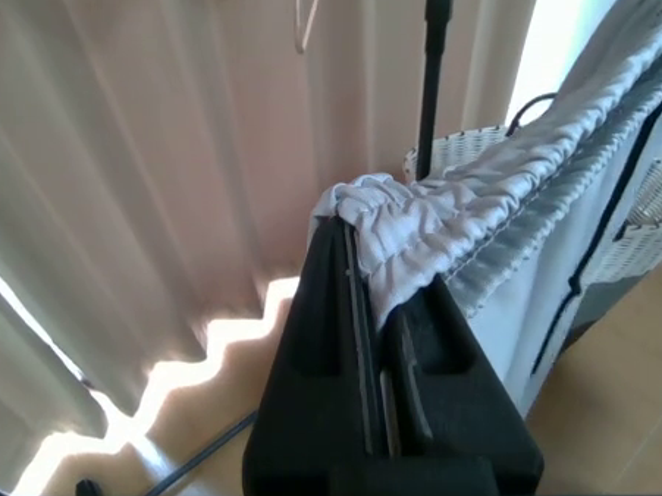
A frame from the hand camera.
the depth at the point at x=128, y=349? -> 98 centimeters
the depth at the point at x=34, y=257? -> 74 centimeters
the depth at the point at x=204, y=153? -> 84 centimeters
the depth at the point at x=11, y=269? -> 71 centimeters
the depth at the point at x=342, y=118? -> 104 centimeters
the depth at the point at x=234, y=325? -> 117 centimeters
